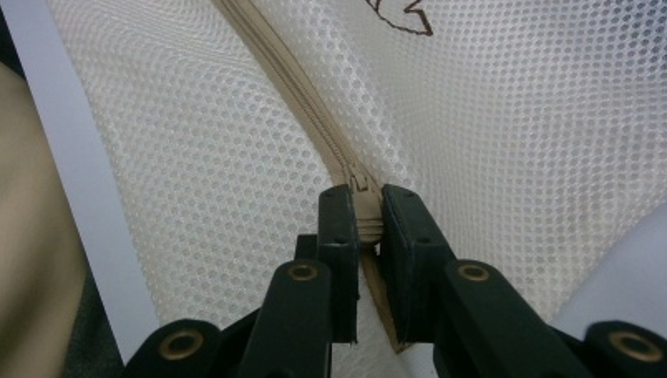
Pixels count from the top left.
Q: How far is the spot at [241, 284] from where the picture was taken, in centimetres? Reply in plain English.
A: The spot at [241, 284] is at a depth of 9.7cm.
Q: In terms of depth, which comes first from the camera: the spot at [372, 237] or the spot at [616, 199]? Reply in plain English.
A: Weighing the spot at [372, 237] against the spot at [616, 199] for camera distance, the nearer is the spot at [372, 237].
Q: How far is the spot at [12, 277] from where the picture was taken, in centimetres? Reply in plain English.
A: In this image, the depth of the spot at [12, 277] is roughly 17.2cm.
Q: Can you tell how far the spot at [316, 143] is from the camera, in centimetres? Reply in plain English.
A: The picture puts the spot at [316, 143] at a depth of 10.1cm.
